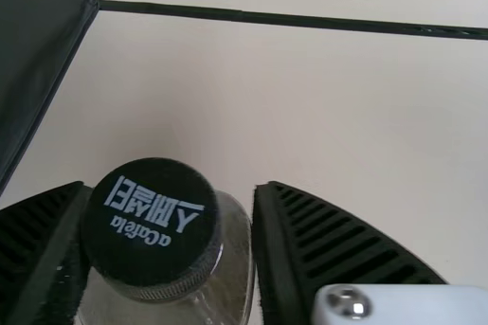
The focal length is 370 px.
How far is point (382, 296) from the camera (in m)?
0.067
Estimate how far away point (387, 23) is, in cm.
35.5
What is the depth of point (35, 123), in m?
0.326
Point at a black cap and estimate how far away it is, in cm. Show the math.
Pixel: (151, 229)
Opposite edges: (147, 158), (153, 299)
Span in the image = √((153 - 147)² + (299 - 158)²) = 141 px
True span ≈ 4.0 cm
Distance from the camera = focal length × true span / span in the image = 370 × 4.0 / 141 = 10.5 cm
